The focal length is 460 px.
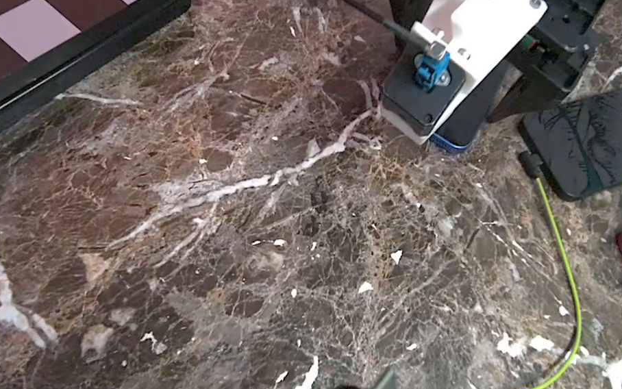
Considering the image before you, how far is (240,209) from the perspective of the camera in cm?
27.0

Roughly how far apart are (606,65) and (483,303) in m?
0.262

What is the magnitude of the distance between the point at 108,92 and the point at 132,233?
0.291ft

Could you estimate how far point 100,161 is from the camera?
0.271 m

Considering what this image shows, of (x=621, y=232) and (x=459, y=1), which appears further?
(x=621, y=232)

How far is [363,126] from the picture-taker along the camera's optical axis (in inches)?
12.33

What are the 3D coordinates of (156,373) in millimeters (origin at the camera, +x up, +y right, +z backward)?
(-80, -72, -222)

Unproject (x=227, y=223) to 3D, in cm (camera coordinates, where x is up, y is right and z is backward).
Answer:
(-1.6, -4.5, -26.4)

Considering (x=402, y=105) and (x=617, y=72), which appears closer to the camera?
(x=402, y=105)

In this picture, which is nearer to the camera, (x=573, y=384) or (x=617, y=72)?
(x=573, y=384)

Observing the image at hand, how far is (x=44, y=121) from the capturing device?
0.908ft

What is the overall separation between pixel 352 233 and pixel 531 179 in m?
0.142

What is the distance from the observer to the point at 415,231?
28.1 centimetres

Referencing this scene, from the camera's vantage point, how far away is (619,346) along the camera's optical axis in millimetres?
265

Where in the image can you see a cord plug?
(530, 164)

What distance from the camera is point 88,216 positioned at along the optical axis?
25.5 centimetres

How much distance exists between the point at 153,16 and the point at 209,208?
123 mm

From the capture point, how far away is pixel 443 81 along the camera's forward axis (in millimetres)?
231
